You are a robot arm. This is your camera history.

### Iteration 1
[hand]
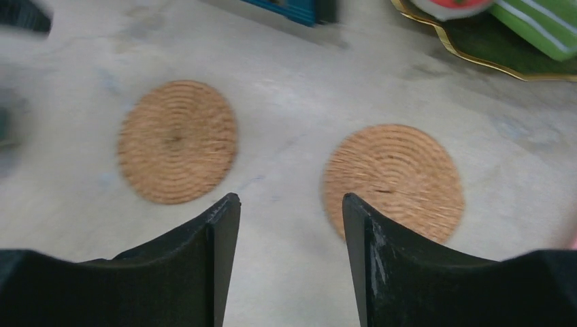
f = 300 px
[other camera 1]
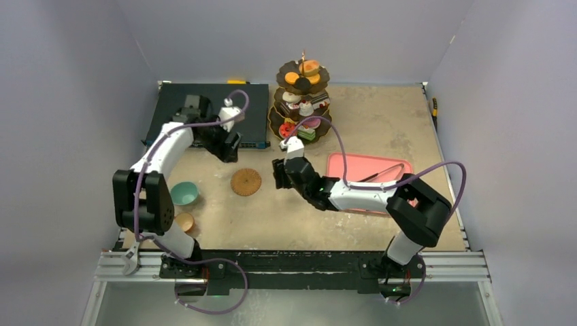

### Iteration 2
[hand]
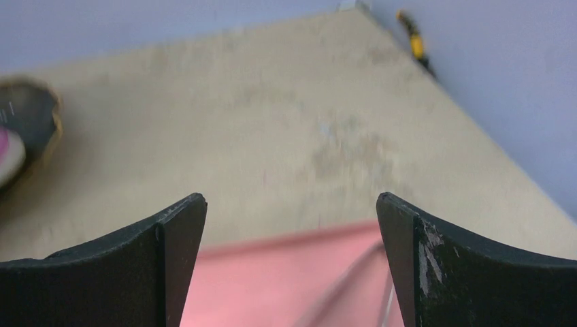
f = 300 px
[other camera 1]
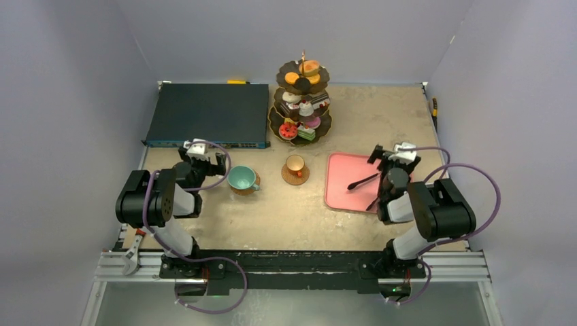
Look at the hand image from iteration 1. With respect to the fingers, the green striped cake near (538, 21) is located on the right.
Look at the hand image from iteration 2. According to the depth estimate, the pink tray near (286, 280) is 21.4 cm from the camera.
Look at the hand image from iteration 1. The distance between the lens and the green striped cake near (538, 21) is 19.0 cm.
